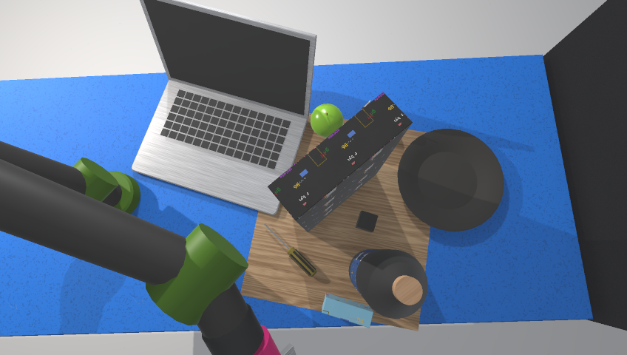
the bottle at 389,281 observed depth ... 40.1 centimeters.
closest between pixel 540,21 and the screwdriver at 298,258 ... The screwdriver at 298,258.
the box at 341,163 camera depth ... 41.1 centimeters.
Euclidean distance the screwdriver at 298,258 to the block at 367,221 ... 15.4 centimeters.
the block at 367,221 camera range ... 65.9 centimeters.
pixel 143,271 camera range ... 34.7 centimeters.
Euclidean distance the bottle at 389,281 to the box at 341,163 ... 15.2 centimeters.
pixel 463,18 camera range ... 180.1 centimeters.
